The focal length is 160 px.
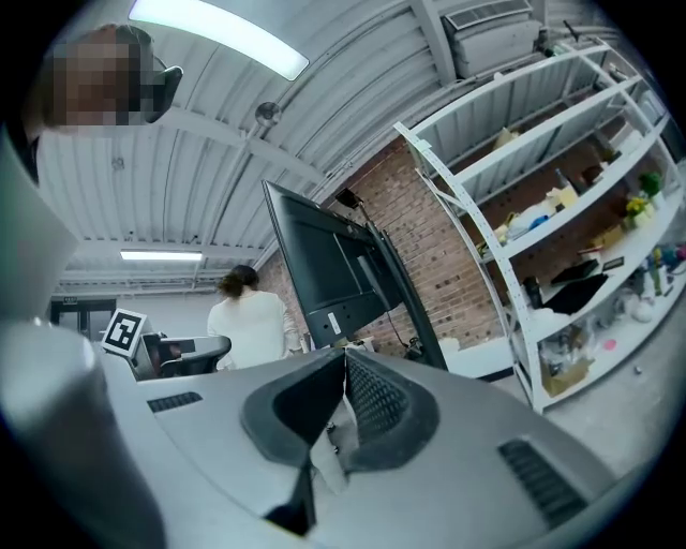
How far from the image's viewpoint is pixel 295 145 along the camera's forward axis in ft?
4.894

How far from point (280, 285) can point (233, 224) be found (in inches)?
49.30

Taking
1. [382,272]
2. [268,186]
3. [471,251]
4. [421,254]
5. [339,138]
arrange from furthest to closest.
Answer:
[339,138]
[421,254]
[471,251]
[382,272]
[268,186]

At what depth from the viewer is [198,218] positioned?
1.726 m

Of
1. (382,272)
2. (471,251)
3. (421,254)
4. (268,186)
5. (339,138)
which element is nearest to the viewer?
(268,186)

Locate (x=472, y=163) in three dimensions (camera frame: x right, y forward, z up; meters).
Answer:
(1.095, 1.027, 0.926)

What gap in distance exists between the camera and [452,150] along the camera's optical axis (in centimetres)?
96.6

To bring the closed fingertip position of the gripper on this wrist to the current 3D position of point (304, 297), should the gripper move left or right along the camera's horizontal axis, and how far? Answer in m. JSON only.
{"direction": "left", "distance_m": 0.107}

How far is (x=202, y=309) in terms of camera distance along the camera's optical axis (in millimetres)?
3071

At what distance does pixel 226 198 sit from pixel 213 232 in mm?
722

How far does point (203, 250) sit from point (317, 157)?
2.292 meters

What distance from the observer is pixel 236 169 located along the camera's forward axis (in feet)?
4.757

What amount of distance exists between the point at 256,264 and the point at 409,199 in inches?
110.99

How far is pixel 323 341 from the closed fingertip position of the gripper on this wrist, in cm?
33.3

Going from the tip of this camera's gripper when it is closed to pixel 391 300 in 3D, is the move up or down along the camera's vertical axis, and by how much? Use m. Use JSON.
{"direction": "down", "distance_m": 0.093}

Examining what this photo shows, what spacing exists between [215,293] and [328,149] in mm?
4086

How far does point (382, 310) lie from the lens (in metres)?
0.678

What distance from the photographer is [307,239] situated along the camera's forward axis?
0.575m

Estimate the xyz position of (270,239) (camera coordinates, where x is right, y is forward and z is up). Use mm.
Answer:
(-1452, 2973, 612)

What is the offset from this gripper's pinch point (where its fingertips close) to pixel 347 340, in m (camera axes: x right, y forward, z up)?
(0.037, 1.504, -0.672)

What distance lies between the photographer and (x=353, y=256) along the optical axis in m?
0.749

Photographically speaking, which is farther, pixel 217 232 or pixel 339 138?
pixel 217 232

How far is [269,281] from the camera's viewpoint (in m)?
2.847

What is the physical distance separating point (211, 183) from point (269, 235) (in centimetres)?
146.2

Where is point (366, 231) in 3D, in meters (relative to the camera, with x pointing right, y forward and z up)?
(0.117, 0.881, 0.222)

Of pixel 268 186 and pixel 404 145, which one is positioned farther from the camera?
pixel 404 145

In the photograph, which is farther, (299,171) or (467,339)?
(299,171)
